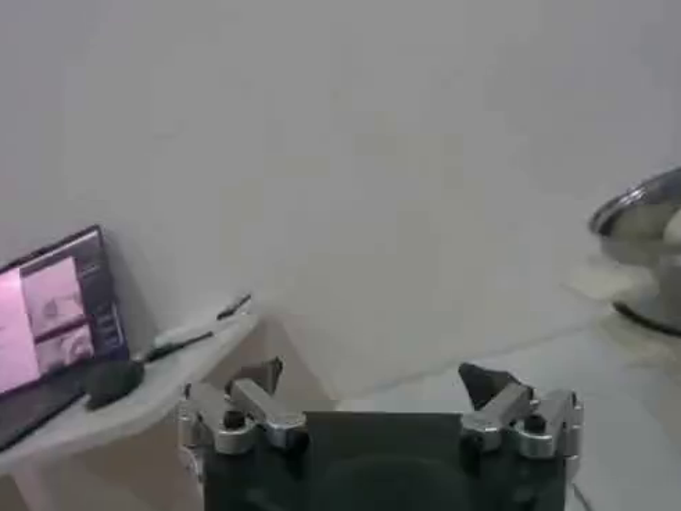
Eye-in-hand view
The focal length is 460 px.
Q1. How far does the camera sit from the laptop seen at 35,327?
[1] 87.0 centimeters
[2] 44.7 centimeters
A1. [1]

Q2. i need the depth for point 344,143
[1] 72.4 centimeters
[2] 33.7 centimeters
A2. [1]

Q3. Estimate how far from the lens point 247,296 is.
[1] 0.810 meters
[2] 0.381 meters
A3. [1]

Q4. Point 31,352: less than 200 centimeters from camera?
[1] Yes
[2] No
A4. [1]

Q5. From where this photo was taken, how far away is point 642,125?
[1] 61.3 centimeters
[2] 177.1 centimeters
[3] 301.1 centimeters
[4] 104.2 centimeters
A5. [1]

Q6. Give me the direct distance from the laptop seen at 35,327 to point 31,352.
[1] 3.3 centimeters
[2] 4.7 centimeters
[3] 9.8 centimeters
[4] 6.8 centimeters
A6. [2]

